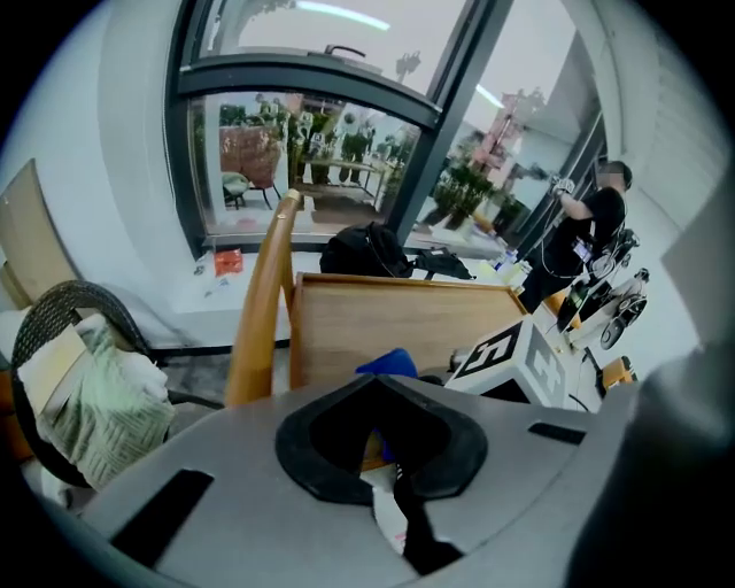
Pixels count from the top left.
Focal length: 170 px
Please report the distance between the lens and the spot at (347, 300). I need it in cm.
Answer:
Roughly 29.7 centimeters.
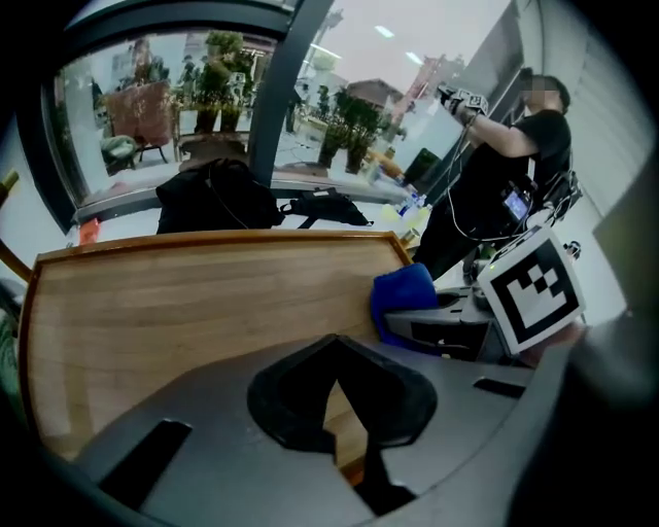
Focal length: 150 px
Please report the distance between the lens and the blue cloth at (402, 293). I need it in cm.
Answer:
Roughly 17.0 centimeters.
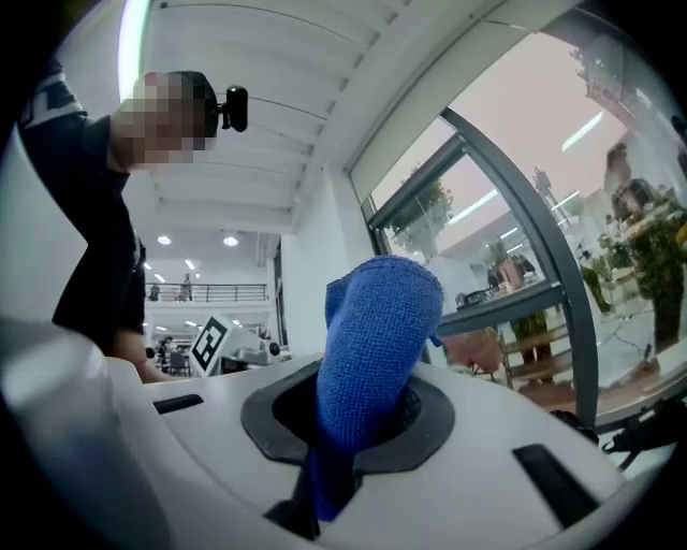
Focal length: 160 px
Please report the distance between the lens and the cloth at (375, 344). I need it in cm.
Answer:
Roughly 5.6 centimeters.
